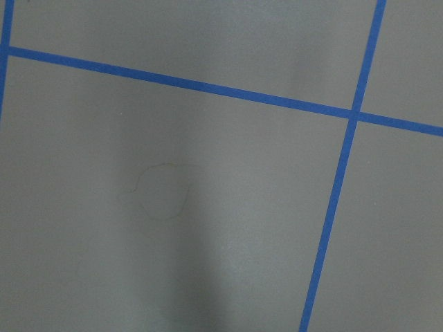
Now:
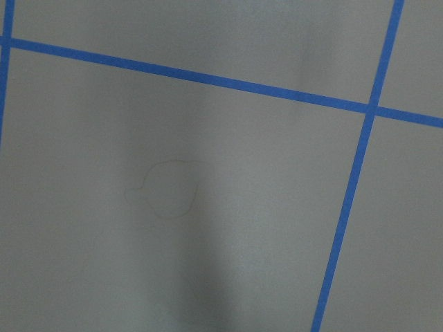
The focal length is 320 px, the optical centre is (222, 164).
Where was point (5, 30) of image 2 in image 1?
[3, 39]
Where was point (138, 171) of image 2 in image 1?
[132, 174]
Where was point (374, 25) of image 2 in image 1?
[355, 36]
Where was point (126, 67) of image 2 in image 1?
[120, 74]
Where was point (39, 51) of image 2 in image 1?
[36, 58]
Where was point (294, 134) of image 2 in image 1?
[281, 139]
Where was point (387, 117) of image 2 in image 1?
[369, 122]
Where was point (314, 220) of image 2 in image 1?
[301, 222]
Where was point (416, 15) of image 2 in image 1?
[395, 27]
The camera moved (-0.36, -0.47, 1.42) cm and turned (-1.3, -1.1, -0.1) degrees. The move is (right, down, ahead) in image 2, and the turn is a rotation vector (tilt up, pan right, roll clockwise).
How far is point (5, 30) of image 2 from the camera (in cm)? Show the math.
Match in image 1: (3, 39)
Lens distortion: small
Without the rotation = (3, 39) rotated by (1.3, 1.1, 0.1) degrees = (10, 32)
Parallax in x = 10 − 5 = 5 px, too small to triangulate
Depth by eye ≈ 34.3 cm
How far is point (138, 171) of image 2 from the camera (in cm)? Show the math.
Match in image 1: (132, 174)
Lens distortion: small
Without the rotation = (132, 174) rotated by (1.3, 1.1, 0.1) degrees = (139, 167)
Parallax in y = 167 − 171 = -4 px, too small to triangulate
Depth by eye ≈ 36.0 cm
